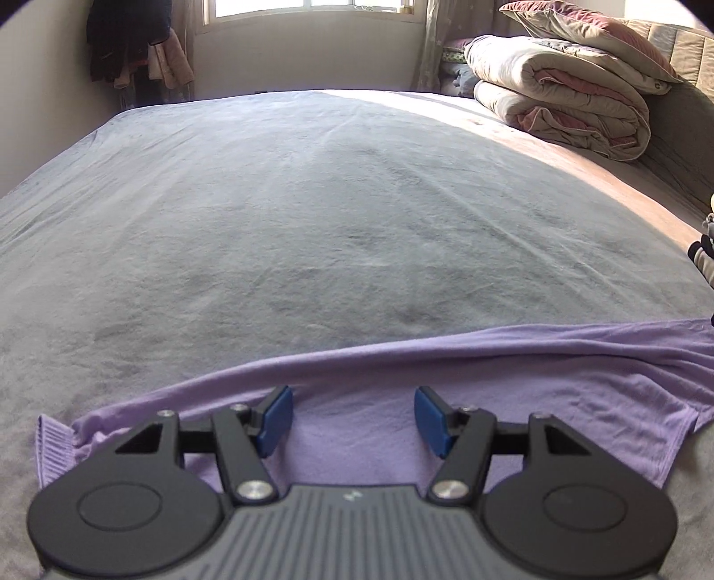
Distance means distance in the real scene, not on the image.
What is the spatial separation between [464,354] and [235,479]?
0.150 m

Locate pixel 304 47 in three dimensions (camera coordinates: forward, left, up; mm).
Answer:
(1657, 314, 1751)

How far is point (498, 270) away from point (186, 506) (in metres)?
0.261

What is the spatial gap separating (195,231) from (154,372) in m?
0.161

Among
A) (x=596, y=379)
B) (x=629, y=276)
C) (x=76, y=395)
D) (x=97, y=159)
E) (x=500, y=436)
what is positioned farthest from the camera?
(x=97, y=159)

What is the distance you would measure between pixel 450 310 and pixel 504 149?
0.504 m

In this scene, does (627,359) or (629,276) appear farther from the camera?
(629,276)

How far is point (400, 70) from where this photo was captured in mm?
1788

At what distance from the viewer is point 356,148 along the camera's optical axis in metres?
0.464

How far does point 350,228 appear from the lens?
0.289 metres

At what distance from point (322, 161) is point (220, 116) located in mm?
545

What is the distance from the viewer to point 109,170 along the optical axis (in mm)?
475

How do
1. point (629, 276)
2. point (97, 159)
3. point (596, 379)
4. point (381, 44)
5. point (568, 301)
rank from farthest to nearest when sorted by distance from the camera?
1. point (381, 44)
2. point (97, 159)
3. point (629, 276)
4. point (568, 301)
5. point (596, 379)

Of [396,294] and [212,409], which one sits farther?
[396,294]

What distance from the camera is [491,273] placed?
0.815ft

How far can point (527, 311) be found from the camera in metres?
0.219

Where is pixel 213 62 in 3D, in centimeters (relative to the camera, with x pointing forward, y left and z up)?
(162.6, 93.0, 169.8)

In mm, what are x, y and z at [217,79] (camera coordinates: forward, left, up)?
(1716, 913, 1592)

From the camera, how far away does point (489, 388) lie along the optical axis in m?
0.173

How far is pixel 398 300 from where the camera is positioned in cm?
22.3

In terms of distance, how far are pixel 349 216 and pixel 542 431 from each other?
0.264 metres

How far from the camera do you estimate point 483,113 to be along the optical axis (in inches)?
33.06

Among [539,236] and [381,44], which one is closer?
[539,236]
